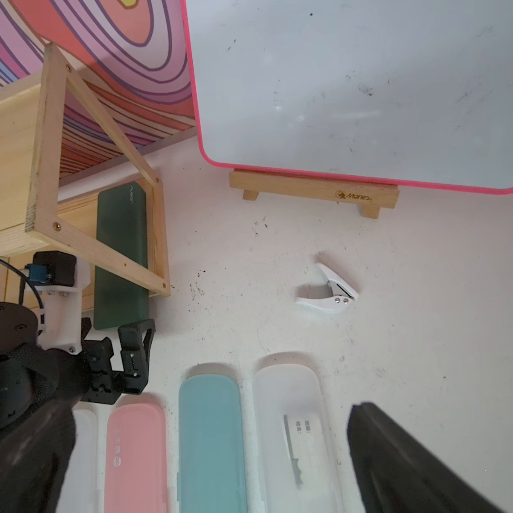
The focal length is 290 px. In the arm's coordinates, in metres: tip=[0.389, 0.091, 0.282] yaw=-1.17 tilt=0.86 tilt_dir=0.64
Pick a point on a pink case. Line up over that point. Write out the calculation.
Pink case: pixel (136, 424)
Spot straight below the gripper: (277, 387)
Error right in the image ~ -0.177 m
Error up in the image ~ -0.042 m
Image right, in the arm's axes = (cos(yaw), sin(yaw)) = (cos(-1.17), sin(-1.17)) = (0.390, -0.921)
Image up, in the arm's axes = (-sin(yaw), cos(yaw)) = (0.921, 0.390)
Move = error right * image right + error up * image up = -0.177 * (0.390, -0.921) + (-0.042) * (0.921, 0.390) = (-0.108, 0.147) m
Goal = tip + move = (0.389, 0.091) + (-0.108, 0.147) = (0.281, 0.238) m
Distance to move = sqrt((-0.108)**2 + 0.147**2) = 0.182 m
Lined up before moving (within 0.02 m)? 0.182 >= 0.02, so no
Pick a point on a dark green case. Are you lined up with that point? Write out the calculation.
Dark green case: pixel (122, 298)
Spot straight below the gripper: (277, 387)
Error right in the image ~ -0.191 m
Error up in the image ~ 0.100 m
Image right, in the arm's axes = (cos(yaw), sin(yaw)) = (cos(-1.17), sin(-1.17)) = (0.390, -0.921)
Image up, in the arm's axes = (-sin(yaw), cos(yaw)) = (0.921, 0.390)
Move = error right * image right + error up * image up = -0.191 * (0.390, -0.921) + 0.100 * (0.921, 0.390) = (0.018, 0.215) m
Goal = tip + move = (0.389, 0.091) + (0.018, 0.215) = (0.407, 0.306) m
Distance to move = sqrt(0.018**2 + 0.215**2) = 0.216 m
Lined up (within 0.02 m)? 0.216 >= 0.02, so no
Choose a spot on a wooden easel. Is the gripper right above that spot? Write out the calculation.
Wooden easel: pixel (372, 196)
Spot straight below the gripper: (277, 387)
Error right in the image ~ 0.121 m
Error up in the image ~ 0.185 m
Image right, in the arm's axes = (cos(yaw), sin(yaw)) = (cos(-1.17), sin(-1.17)) = (0.390, -0.921)
Image up, in the arm's axes = (-sin(yaw), cos(yaw)) = (0.921, 0.390)
Move = error right * image right + error up * image up = 0.121 * (0.390, -0.921) + 0.185 * (0.921, 0.390) = (0.218, -0.039) m
Goal = tip + move = (0.389, 0.091) + (0.218, -0.039) = (0.607, 0.052) m
Distance to move = sqrt(0.218**2 + (-0.039)**2) = 0.221 m
Lined up (within 0.02 m)? 0.221 >= 0.02, so no
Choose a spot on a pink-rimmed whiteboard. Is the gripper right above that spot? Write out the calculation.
Pink-rimmed whiteboard: pixel (444, 95)
Spot straight below the gripper: (277, 387)
Error right in the image ~ 0.173 m
Error up in the image ~ 0.232 m
Image right, in the arm's axes = (cos(yaw), sin(yaw)) = (cos(-1.17), sin(-1.17)) = (0.390, -0.921)
Image up, in the arm's axes = (-sin(yaw), cos(yaw)) = (0.921, 0.390)
Move = error right * image right + error up * image up = 0.173 * (0.390, -0.921) + 0.232 * (0.921, 0.390) = (0.281, -0.069) m
Goal = tip + move = (0.389, 0.091) + (0.281, -0.069) = (0.670, 0.022) m
Distance to move = sqrt(0.281**2 + (-0.069)**2) = 0.289 m
Lined up (within 0.02 m)? 0.289 >= 0.02, so no
